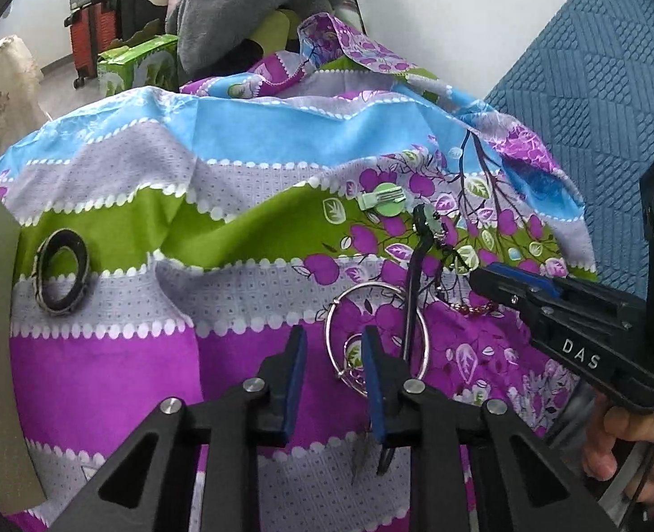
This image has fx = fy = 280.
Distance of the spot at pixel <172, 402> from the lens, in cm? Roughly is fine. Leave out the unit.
7

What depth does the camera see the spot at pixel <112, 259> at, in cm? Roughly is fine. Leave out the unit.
11

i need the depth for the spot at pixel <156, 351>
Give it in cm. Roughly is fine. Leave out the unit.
10

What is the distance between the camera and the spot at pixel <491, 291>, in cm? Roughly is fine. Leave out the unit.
15

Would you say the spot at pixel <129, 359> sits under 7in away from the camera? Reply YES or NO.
YES

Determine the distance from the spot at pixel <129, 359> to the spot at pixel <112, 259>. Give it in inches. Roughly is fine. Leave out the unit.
2

